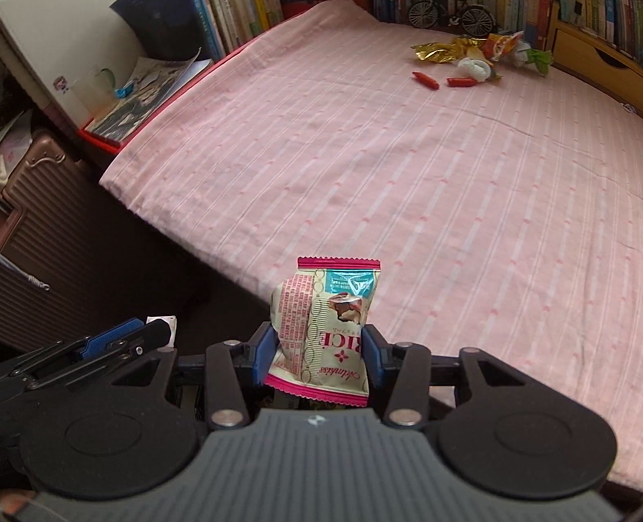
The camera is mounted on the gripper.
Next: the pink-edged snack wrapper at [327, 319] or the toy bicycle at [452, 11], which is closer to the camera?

pink-edged snack wrapper

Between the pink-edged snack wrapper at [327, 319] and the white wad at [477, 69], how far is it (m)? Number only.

0.398

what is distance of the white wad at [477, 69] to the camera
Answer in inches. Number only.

12.5

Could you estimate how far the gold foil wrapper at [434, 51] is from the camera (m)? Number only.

0.355

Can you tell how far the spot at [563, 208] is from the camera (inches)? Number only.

9.1

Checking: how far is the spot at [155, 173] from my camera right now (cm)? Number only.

36.0

